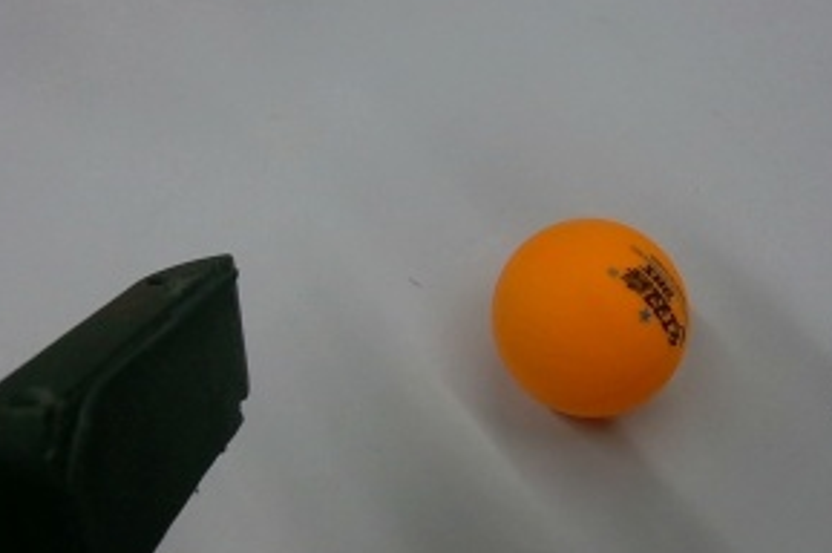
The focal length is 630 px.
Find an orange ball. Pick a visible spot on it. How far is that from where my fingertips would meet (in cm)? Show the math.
Where the fingertips would meet: at (537, 289), depth ~ 11.2 cm
Orange ball: at (594, 309), depth ~ 11.0 cm
Forward = object depth - fingertip depth = 11.0 - 11.2 = -0.2 cm
Right of the fingertips ~ 1.0 cm
Down from the fingertips ~ 0.4 cm
Straight-line distance = sqrt(forward**2 + right**2 + down**2) = sqrt((-0.2)**2 + 1.0**2 + 0.4**2) = 1.1 cm
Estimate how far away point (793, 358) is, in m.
0.146
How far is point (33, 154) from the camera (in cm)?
16.7
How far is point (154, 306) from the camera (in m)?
0.071
